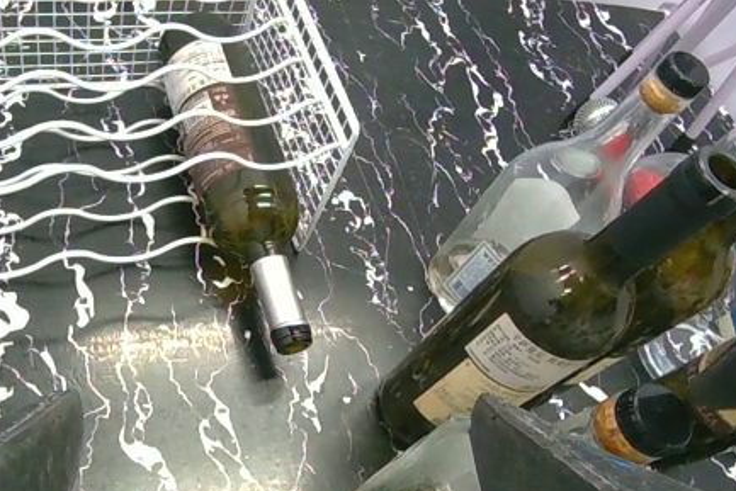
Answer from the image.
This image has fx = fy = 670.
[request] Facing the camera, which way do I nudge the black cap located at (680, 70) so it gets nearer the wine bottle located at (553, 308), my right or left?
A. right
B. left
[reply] A
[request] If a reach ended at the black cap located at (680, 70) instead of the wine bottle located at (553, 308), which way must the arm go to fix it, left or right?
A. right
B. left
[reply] B
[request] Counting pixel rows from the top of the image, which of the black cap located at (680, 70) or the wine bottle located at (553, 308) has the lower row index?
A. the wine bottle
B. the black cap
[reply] B
